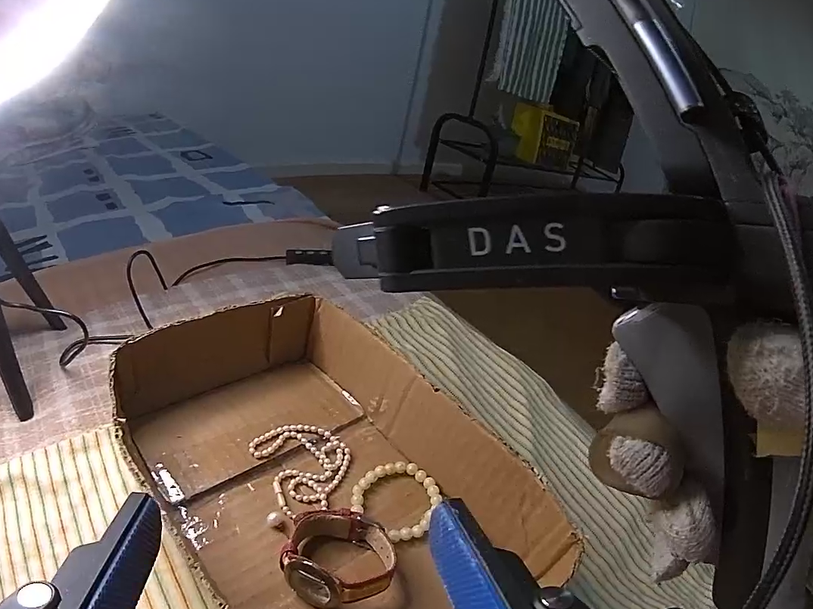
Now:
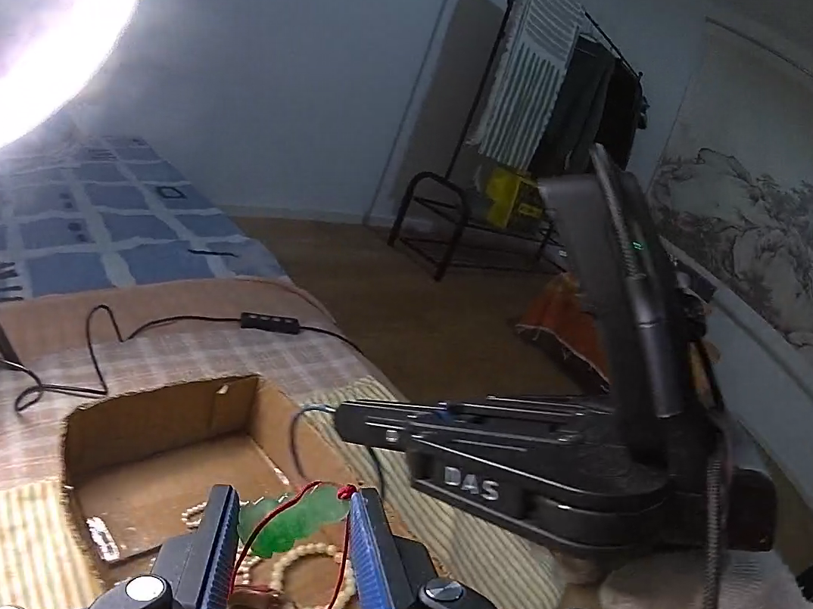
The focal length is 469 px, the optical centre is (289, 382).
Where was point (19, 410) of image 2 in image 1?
[65, 365]
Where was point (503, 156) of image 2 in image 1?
[523, 90]
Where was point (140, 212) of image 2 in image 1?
[168, 175]
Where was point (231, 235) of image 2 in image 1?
[263, 185]
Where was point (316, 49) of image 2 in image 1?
[319, 5]
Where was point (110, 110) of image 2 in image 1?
[122, 89]
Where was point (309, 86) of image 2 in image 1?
[318, 42]
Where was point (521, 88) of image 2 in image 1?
[531, 21]
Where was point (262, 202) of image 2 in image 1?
[289, 162]
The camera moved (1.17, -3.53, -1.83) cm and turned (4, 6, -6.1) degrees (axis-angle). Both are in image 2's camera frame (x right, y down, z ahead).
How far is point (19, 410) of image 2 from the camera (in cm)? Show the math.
Same point in image 1: (65, 365)
Lens distortion: too large to triangulate
Estimated depth ≈ 35.4 cm
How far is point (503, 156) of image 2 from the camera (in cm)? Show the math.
Same point in image 1: (523, 90)
Lens distortion: too large to triangulate
Estimated depth ≈ 171.0 cm
